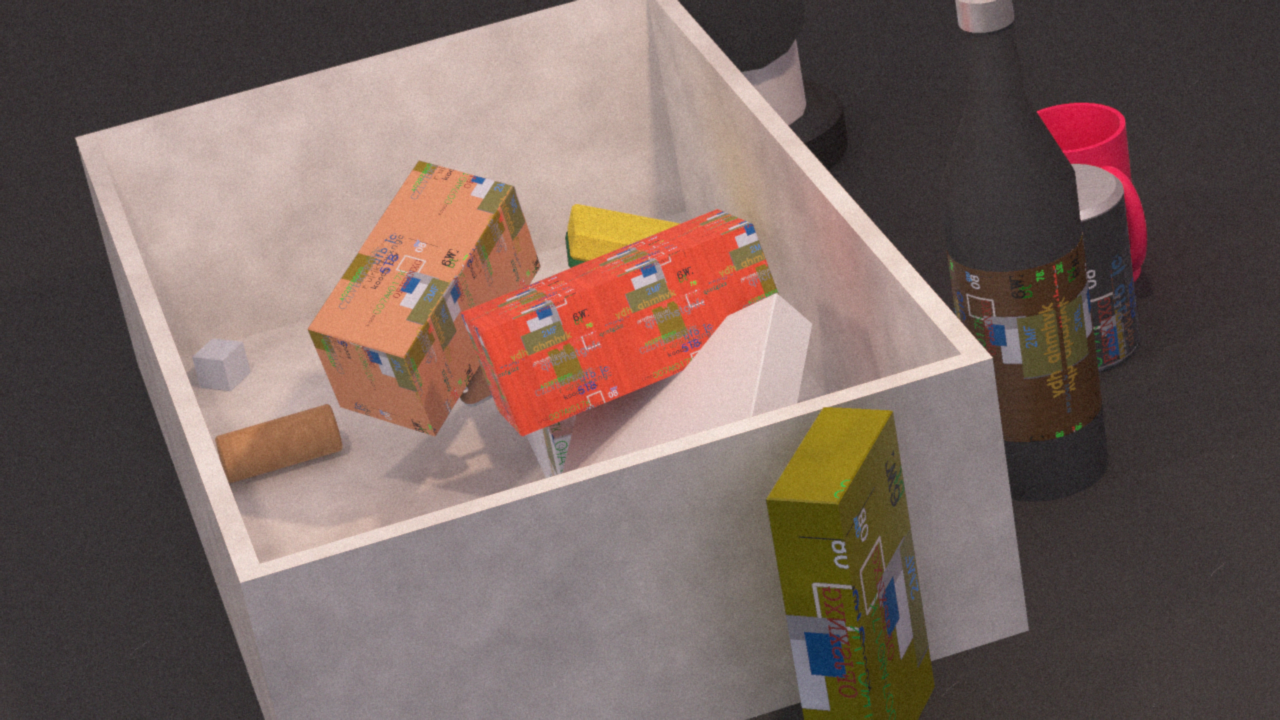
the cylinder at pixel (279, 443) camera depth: 6.7 ft
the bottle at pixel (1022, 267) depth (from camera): 6.0 ft
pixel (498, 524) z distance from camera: 5.5 ft
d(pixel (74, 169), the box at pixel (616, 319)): 2.7 ft
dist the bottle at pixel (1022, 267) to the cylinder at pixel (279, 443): 1.6 ft
